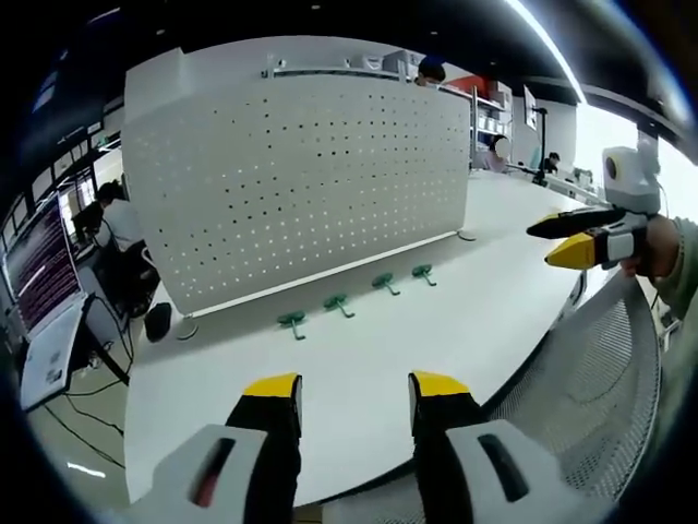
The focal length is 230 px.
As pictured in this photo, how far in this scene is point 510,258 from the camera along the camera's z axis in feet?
1.543

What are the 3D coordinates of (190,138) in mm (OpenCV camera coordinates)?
(-234, -186, 233)

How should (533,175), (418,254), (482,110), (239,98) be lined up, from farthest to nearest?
(482,110)
(533,175)
(418,254)
(239,98)

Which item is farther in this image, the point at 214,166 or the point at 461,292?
the point at 461,292

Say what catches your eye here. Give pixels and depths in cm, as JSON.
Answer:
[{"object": "white table", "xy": [328, 371], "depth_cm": 27.3}, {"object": "upright pegboard", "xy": [305, 186], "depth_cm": 35.5}]

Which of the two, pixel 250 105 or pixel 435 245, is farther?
pixel 435 245

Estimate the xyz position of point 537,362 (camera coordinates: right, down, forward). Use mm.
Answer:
(276, 143, 240)

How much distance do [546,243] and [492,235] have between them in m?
0.204

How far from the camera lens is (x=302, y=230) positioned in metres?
0.391

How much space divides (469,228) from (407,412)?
1.854 feet

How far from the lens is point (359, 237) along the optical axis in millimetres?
451

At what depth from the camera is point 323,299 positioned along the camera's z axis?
394mm

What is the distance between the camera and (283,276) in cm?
41.3

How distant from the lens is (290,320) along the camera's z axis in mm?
347

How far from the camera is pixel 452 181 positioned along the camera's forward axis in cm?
50.0

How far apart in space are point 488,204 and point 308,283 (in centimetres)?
81.2

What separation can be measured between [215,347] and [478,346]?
39.6cm

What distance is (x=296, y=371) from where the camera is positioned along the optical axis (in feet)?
0.897
